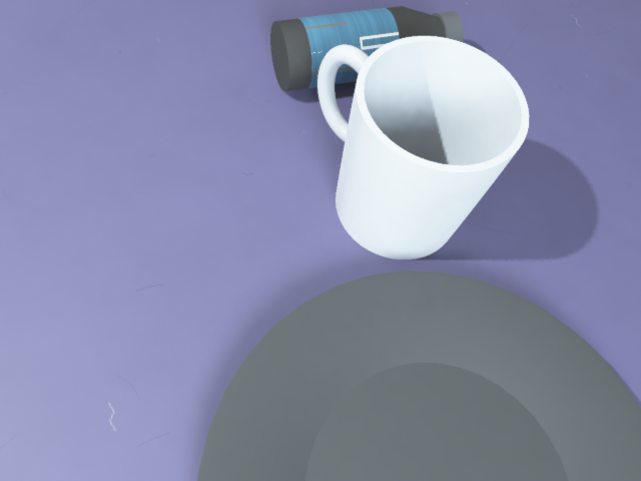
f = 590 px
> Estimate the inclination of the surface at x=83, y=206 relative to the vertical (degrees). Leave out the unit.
90
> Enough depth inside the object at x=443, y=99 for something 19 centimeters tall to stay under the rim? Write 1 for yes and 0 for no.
0
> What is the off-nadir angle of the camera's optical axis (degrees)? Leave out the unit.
30
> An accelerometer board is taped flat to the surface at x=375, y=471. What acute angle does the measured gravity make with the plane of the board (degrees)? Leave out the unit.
90
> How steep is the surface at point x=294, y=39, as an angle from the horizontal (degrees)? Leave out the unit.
20
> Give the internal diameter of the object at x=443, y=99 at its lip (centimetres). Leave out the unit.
8
